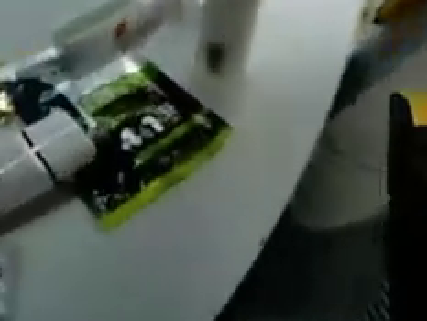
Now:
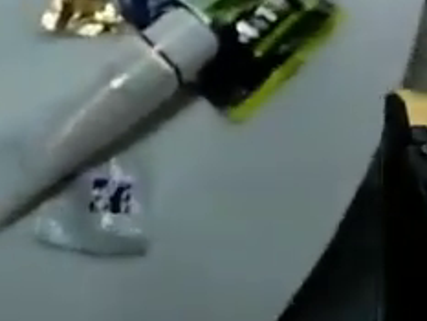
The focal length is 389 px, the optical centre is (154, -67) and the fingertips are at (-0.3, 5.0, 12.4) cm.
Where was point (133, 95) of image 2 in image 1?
[6, 188]
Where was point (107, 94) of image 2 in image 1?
out of view
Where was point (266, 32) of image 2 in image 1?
[150, 141]
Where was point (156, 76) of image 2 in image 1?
[31, 174]
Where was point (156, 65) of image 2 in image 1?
[32, 163]
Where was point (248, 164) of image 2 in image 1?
[114, 268]
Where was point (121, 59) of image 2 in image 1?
[1, 152]
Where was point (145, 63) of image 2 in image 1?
[21, 160]
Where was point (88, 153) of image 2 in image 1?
out of view
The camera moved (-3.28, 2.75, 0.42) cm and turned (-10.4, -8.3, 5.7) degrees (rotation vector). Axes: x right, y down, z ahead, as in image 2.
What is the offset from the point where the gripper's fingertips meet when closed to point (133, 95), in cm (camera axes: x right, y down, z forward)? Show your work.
Match in image 1: (6, 188)
Lens distortion: too large to triangulate
Depth by eye ≈ 21.1 cm
Right of the camera ≈ -1.2 cm
Down from the camera ≈ 9.3 cm
From the fingertips = (right, down, depth) - fingertips = (-1.2, 9.3, 21.1) - (-0.3, 5.0, 12.4) = (-0.9, 4.3, 8.7) cm
Would closing now pinch that exact spot? no
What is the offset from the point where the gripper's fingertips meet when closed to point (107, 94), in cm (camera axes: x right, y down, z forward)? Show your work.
Match in image 1: out of view, so can't triangulate
Depth by eye ≈ 21.0 cm
Right of the camera ≈ -2.7 cm
Down from the camera ≈ 9.3 cm
From the fingertips = (right, down, depth) - fingertips = (-2.7, 9.3, 21.0) - (-0.3, 5.0, 12.4) = (-2.4, 4.3, 8.6) cm
Would closing now pinch that exact spot? no
